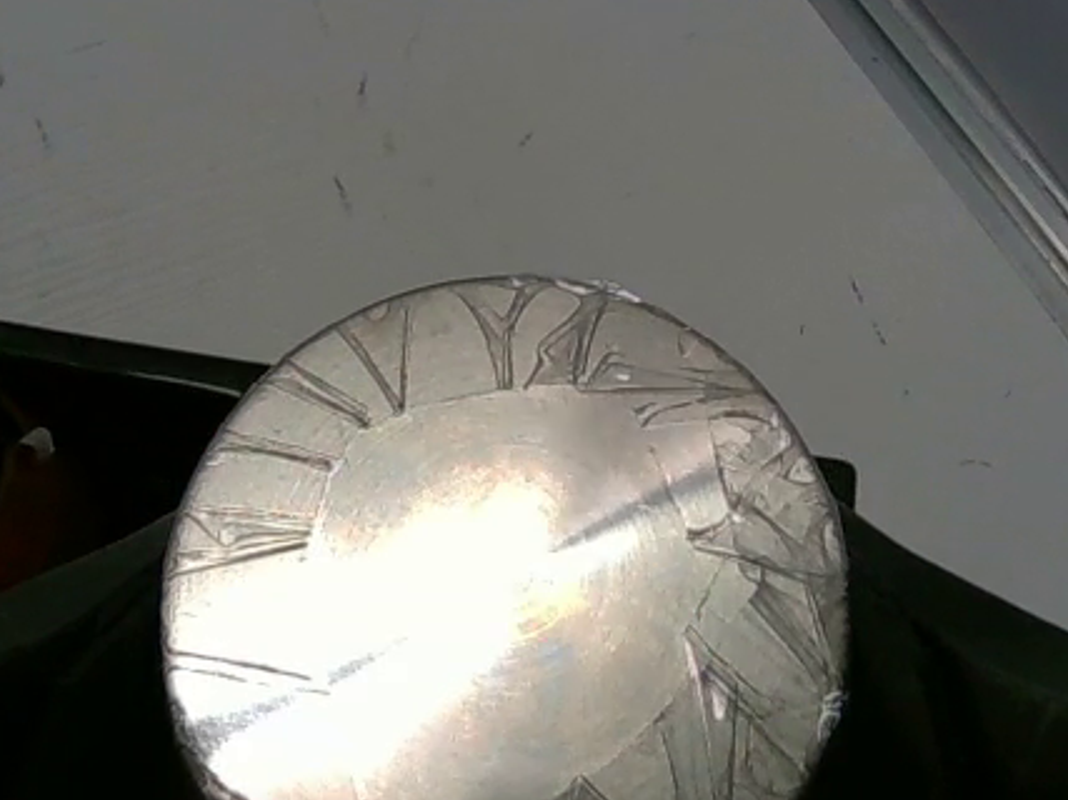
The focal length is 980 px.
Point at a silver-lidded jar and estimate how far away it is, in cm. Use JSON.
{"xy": [503, 613], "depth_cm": 9.8}
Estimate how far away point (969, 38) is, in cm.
40.3
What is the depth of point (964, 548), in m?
0.283
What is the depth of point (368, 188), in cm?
32.3
